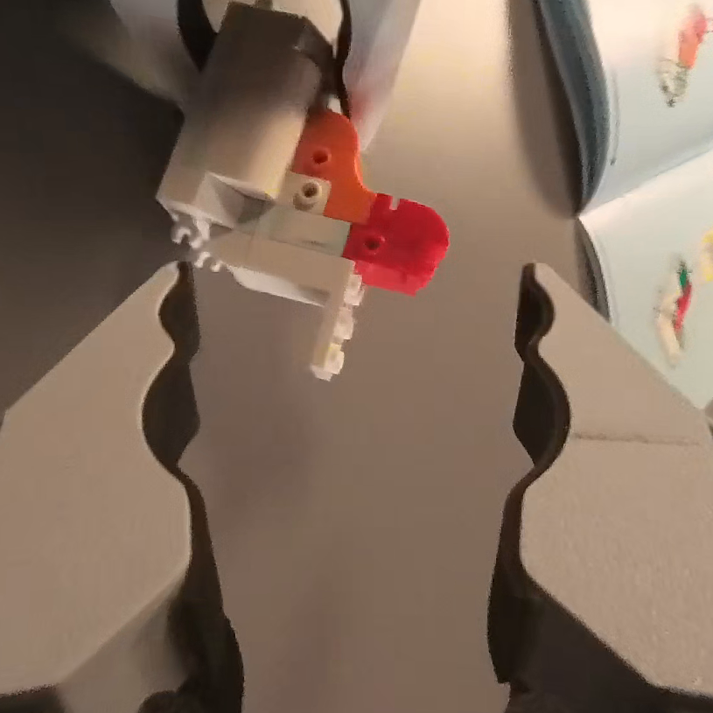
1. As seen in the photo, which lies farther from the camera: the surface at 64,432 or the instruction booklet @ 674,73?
The instruction booklet @ 674,73 is deeper.
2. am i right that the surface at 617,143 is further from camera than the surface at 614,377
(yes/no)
Yes
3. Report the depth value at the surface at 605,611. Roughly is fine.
About 7 cm from the camera.
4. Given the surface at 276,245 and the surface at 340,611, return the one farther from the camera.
The surface at 340,611.
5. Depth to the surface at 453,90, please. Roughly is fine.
24 cm, roughly.
